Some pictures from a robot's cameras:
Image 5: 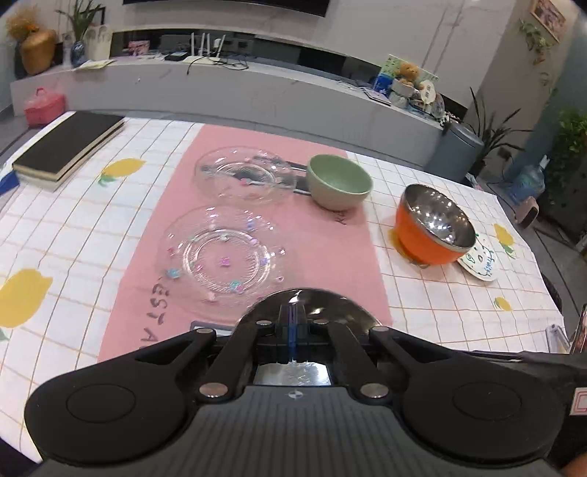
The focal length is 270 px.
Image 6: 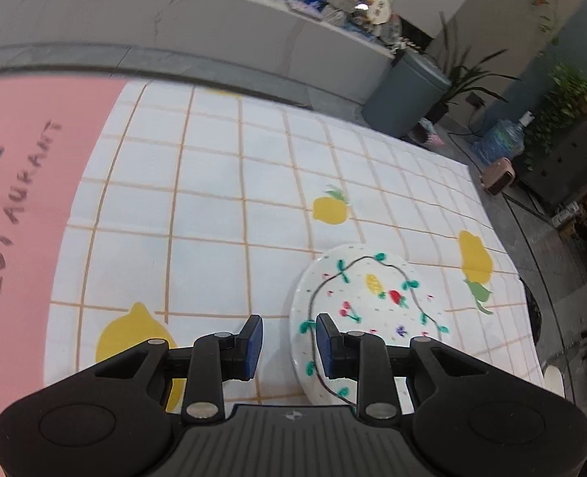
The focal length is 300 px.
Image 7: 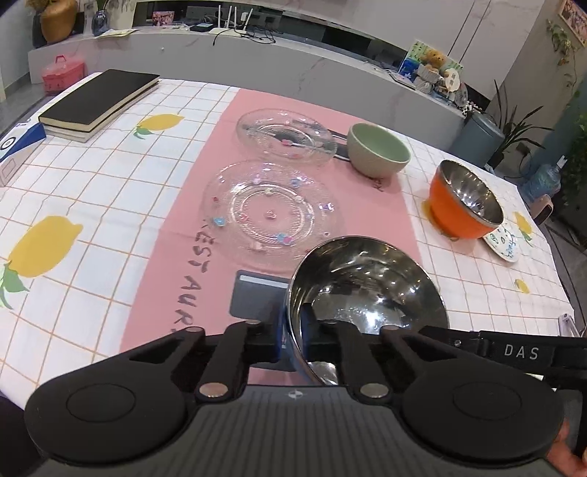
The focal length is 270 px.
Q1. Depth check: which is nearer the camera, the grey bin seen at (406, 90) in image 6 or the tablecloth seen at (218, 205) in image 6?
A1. the tablecloth

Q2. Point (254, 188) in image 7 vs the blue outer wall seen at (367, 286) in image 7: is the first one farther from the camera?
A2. yes

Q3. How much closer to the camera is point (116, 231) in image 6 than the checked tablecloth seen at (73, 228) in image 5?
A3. 97 mm

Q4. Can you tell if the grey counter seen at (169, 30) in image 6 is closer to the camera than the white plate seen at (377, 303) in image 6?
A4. no

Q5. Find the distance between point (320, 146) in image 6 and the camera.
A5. 304 mm

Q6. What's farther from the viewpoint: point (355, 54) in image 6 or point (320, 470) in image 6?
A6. point (355, 54) in image 6

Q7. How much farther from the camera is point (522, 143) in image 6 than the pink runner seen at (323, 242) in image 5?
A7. 1335 mm

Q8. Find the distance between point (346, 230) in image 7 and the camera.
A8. 313 mm

